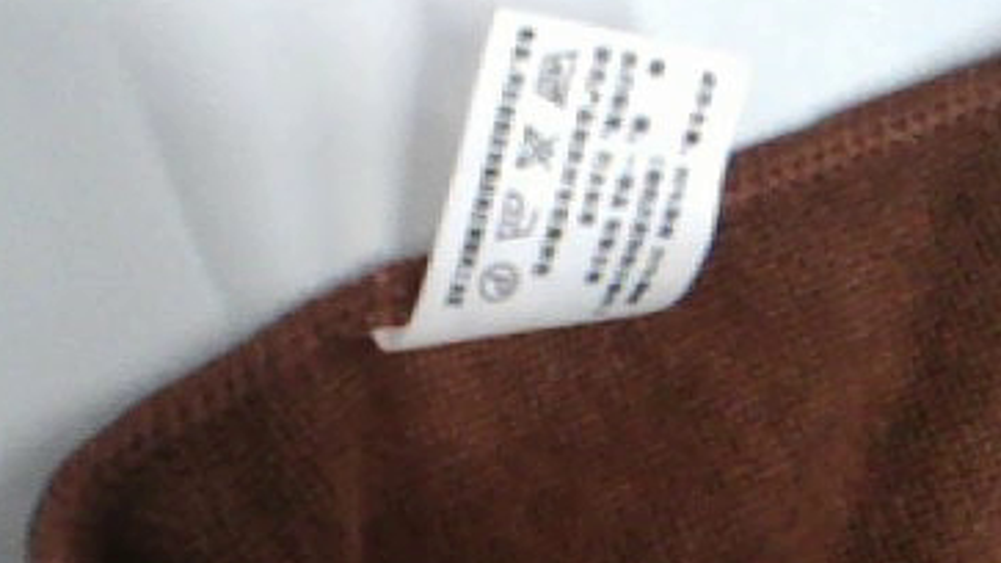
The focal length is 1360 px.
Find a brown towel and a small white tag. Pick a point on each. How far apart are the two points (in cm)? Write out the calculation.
Brown towel: pixel (897, 531), depth ≈ 14.1 cm
Small white tag: pixel (585, 186), depth ≈ 11.7 cm
Offset across the image ≈ 4.7 cm
Depth offset = 14.1 − 11.7 = 2.4 cm
Straight-line distance = √(offset across the image² + depth offset²) = √(4.7² + 2.4²) = 5.3 cm
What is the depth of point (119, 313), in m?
0.12
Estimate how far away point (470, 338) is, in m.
0.12
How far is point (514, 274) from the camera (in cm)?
11.9
